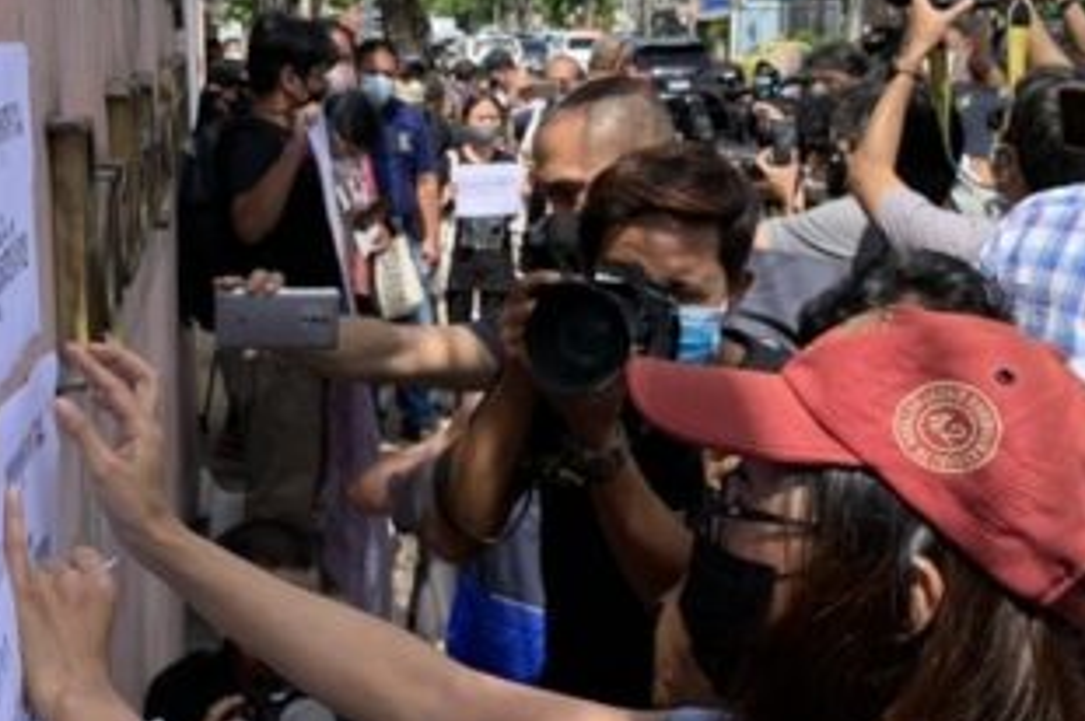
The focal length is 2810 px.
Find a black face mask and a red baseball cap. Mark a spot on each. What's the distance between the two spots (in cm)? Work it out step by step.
Black face mask: at (726, 614), depth ≈ 142.7 cm
Red baseball cap: at (932, 435), depth ≈ 137.2 cm
Difference across the image ≈ 13.0 cm
Depth difference = 142.7 - 137.2 = 5.5 cm
Distance = sqrt(difference across the image^2 + depth difference^2) = sqrt(13.0^2 + 5.5^2) = 14.1 cm
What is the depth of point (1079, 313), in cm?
271.4
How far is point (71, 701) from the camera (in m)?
1.49
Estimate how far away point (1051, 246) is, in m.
2.75
